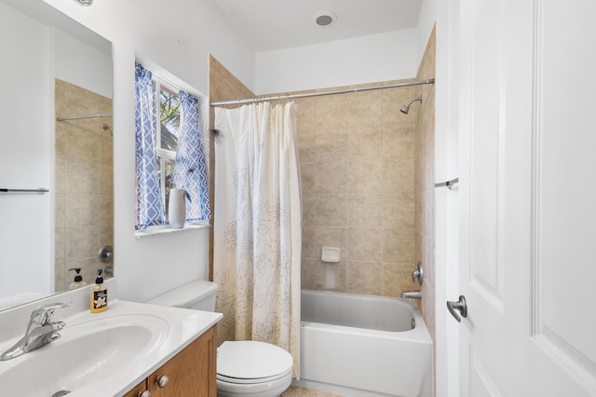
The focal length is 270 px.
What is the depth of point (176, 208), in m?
1.60
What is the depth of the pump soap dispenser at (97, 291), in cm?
110.9
